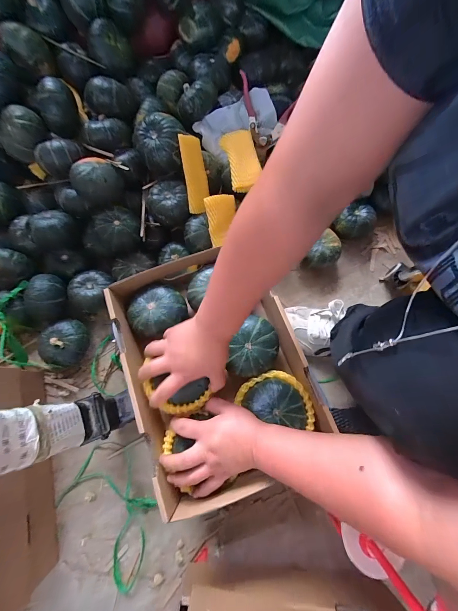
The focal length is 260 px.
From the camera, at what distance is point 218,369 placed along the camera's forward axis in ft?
1.17

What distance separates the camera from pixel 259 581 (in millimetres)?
420

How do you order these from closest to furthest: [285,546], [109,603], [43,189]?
[109,603] < [285,546] < [43,189]

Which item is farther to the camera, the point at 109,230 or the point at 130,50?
the point at 130,50

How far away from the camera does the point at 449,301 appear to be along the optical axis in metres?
0.17

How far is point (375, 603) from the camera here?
39.5 cm

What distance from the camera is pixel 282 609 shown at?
367 millimetres

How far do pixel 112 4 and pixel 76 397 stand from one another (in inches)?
31.56

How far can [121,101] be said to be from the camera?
538 millimetres

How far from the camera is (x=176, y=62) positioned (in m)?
0.66

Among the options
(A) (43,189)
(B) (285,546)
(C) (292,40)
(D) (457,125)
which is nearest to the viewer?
(D) (457,125)

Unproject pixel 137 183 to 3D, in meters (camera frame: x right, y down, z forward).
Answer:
(-0.191, -0.256, 0.540)

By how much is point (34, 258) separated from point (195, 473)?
535 mm

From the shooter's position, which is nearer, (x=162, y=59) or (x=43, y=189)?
(x=43, y=189)

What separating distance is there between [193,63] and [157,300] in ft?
1.89

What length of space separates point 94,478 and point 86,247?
0.46 meters

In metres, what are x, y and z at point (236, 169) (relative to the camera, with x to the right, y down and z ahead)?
(0.016, -0.272, 0.514)

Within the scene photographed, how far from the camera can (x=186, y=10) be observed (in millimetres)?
568

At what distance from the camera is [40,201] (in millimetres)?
586

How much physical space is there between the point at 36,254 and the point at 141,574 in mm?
645

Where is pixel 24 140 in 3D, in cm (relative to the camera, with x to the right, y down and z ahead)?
(-40.0, -32.1, 50.3)

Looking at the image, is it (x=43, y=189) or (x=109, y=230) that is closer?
(x=109, y=230)

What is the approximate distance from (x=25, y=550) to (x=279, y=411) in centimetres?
42.1
